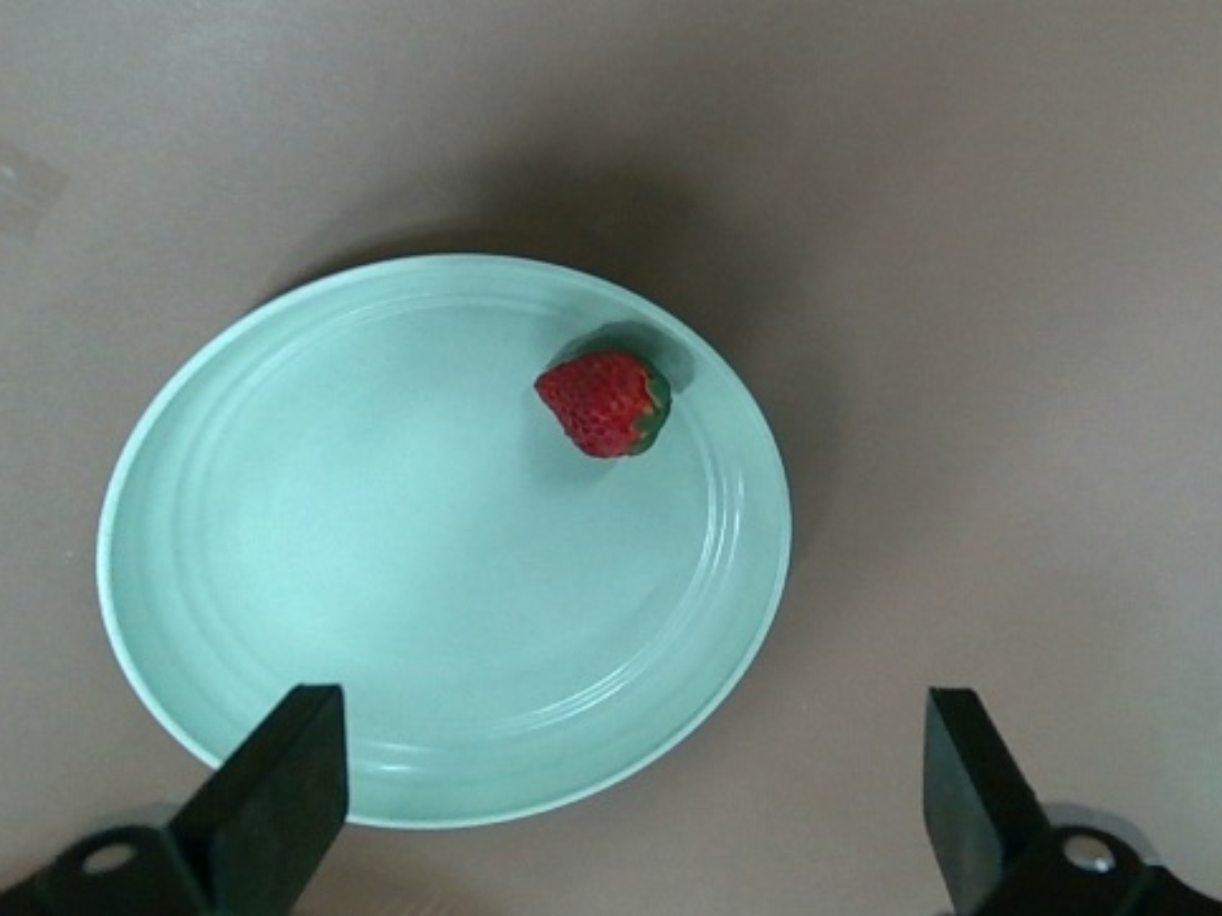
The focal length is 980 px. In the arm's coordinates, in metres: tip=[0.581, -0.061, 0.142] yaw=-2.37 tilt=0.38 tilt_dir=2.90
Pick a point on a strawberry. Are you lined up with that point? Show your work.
Strawberry: at (605, 403)
Spot straight below the gripper: (571, 386)
Error right in the image: about 0.009 m
Error up in the image: about -0.003 m
Image right, in the arm's axes = (cos(yaw), sin(yaw)) = (cos(-2.37), sin(-2.37)) = (-0.717, -0.697)
Image up, in the arm's axes = (-sin(yaw), cos(yaw)) = (0.697, -0.717)
Move = error right * image right + error up * image up = 0.009 * (-0.717, -0.697) + (-0.003) * (0.697, -0.717) = (-0.009, -0.004) m
Target = tip + move = (0.581, -0.061) + (-0.009, -0.004) = (0.572, -0.065) m
Distance to move = sqrt((-0.009)^2 + (-0.004)^2) = 0.010 m
Lined up (within 0.02 m)? 0.010 < 0.02, so yes
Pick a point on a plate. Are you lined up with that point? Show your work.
Plate: at (365, 578)
Spot straight below the gripper: (571, 386)
Error right in the image: about -0.068 m
Error up in the image: about -0.066 m
Image right, in the arm's axes = (cos(yaw), sin(yaw)) = (cos(-2.37), sin(-2.37)) = (-0.717, -0.697)
Image up, in the arm's axes = (-sin(yaw), cos(yaw)) = (0.697, -0.717)
Move = error right * image right + error up * image up = -0.068 * (-0.717, -0.697) + (-0.066) * (0.697, -0.717) = (0.003, 0.095) m
Target = tip + move = (0.581, -0.061) + (0.003, 0.095) = (0.584, 0.034) m
Distance to move = sqrt(0.003^2 + 0.095^2) = 0.095 m
Lined up (within 0.02 m)? 0.095 >= 0.02, so no
